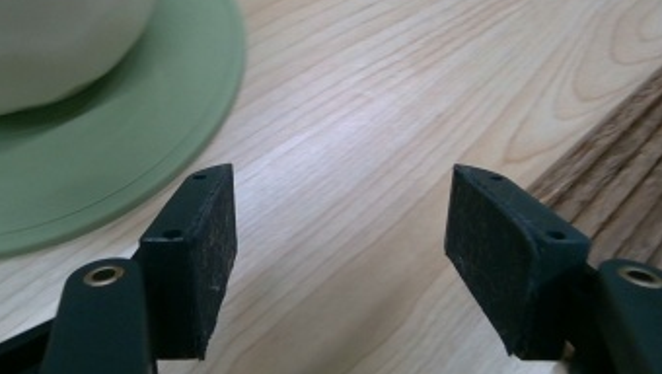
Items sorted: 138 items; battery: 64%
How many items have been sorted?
138 items have been sorted.
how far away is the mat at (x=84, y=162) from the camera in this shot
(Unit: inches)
~5.0 inches.
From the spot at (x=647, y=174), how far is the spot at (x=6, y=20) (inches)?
~7.5 inches.
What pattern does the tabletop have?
It has a light wood grain with flowing, curved lines.
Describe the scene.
Two dark gripper fingers are held open over a pale wooden surface. At the upper left, a smooth off-white object rests on a round green item. On the right is part of a brown, ridged item.
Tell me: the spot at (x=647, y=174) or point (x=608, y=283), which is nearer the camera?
Point (x=608, y=283).
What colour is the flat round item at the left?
Muted green
